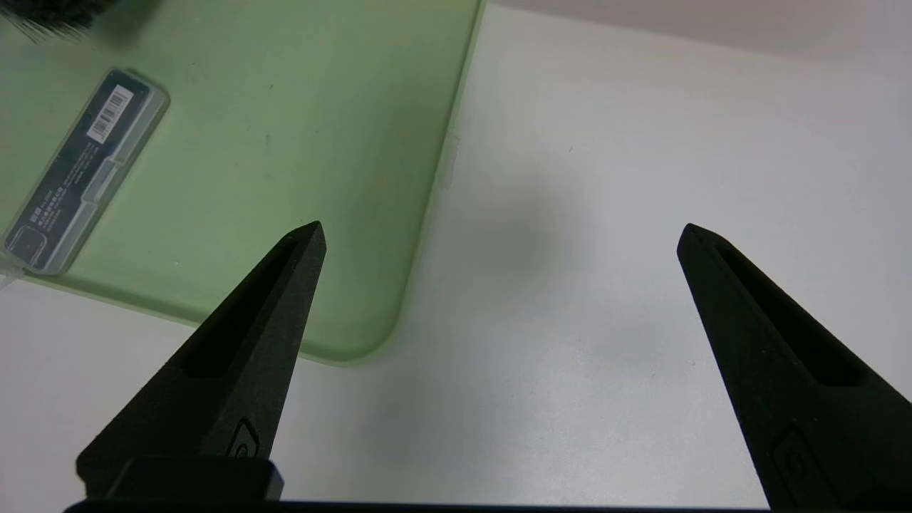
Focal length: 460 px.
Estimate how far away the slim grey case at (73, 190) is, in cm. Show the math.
Physical size ~ 12.7 cm
Opposite edges: (26, 268), (143, 78)
Apparent size = sqrt((143 - 26)**2 + (268 - 78)**2) = 223 px
Distance = focal length * physical size / apparent size = 460 * 12.7 / 223 = 26.2 cm
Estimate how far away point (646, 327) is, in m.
0.248
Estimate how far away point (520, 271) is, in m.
0.257
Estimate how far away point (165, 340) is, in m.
0.267
